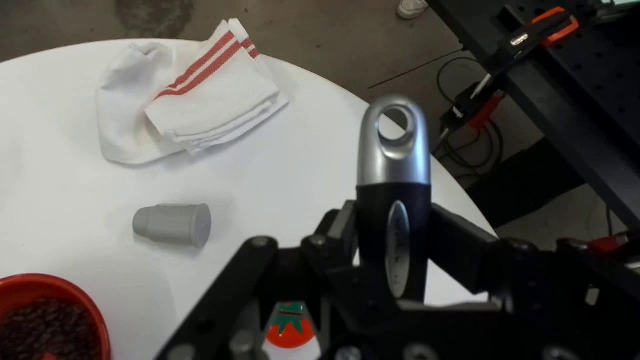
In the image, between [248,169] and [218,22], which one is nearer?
[248,169]

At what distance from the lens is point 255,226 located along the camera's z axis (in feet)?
1.360

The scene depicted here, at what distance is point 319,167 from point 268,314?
1.087ft

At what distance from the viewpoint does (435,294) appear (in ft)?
1.285

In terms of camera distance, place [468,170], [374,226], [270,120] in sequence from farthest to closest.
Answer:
[468,170] → [270,120] → [374,226]

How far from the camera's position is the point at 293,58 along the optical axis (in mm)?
1478

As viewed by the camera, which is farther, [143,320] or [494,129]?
[494,129]

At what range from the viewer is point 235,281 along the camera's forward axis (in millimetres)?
103

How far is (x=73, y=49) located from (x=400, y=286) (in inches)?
21.84

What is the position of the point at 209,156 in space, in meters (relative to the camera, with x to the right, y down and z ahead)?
(-0.133, -0.029, 0.445)

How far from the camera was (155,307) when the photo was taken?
383mm

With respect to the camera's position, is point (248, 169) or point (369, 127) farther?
point (248, 169)

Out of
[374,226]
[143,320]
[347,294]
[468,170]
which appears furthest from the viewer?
[468,170]

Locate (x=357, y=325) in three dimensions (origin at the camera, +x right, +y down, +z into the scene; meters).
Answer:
(0.008, 0.032, 0.081)

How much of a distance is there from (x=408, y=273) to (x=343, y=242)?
1.48 inches

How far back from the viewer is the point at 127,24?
150.8cm

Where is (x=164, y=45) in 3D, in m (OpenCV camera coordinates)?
(-0.198, -0.172, 0.470)

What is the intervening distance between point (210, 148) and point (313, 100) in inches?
5.66

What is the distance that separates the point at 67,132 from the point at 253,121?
9.23 inches

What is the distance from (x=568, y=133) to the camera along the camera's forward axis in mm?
333

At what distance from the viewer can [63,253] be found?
0.402 m

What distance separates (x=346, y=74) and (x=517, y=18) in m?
1.127

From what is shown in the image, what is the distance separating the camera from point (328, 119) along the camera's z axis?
1.531 ft
